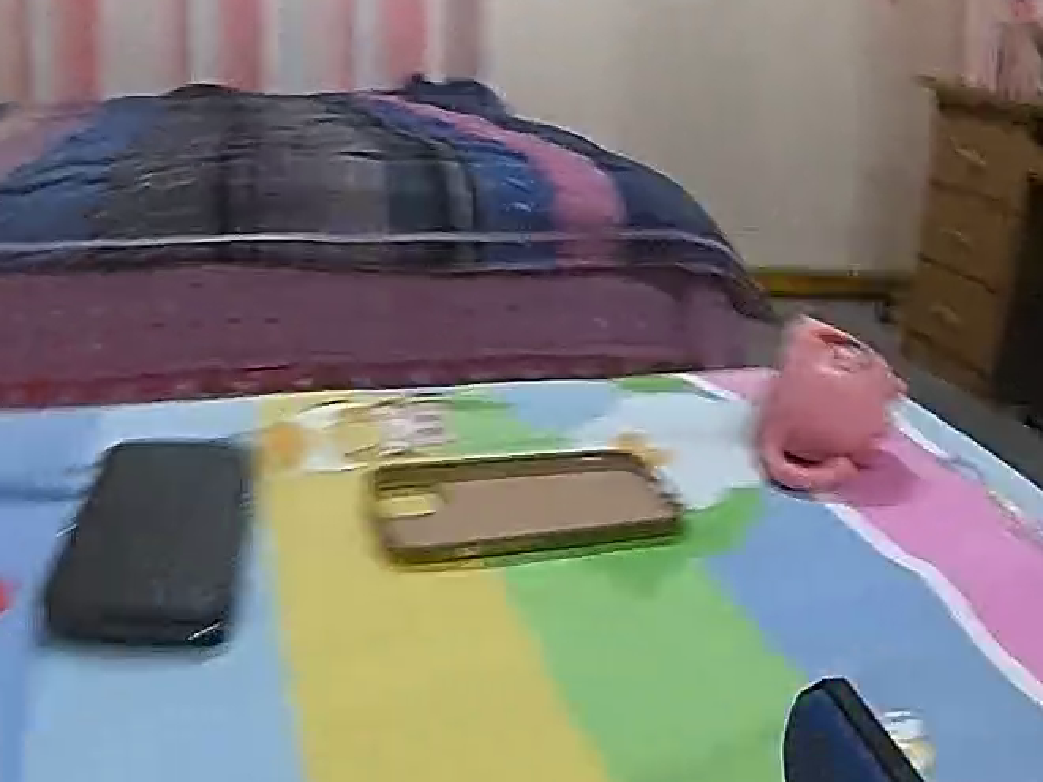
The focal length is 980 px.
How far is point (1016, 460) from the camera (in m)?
1.72
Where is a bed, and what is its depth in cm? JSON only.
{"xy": [97, 240], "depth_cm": 116.2}
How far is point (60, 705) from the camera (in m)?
0.33
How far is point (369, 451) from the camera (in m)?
0.52
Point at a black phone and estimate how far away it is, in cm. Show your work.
Pixel: (152, 564)
Opposite edges: (58, 544), (246, 548)
Apparent size = √((246 - 58)² + (548 - 544)²) = 188 px
True size ≈ 8.3 cm
Distance from the camera = focal length × true size / apparent size = 980 × 8.3 / 188 = 43.3 cm
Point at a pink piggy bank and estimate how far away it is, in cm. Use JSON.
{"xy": [832, 398], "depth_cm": 48.8}
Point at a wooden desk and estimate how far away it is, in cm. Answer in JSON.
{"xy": [1013, 225], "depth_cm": 186.4}
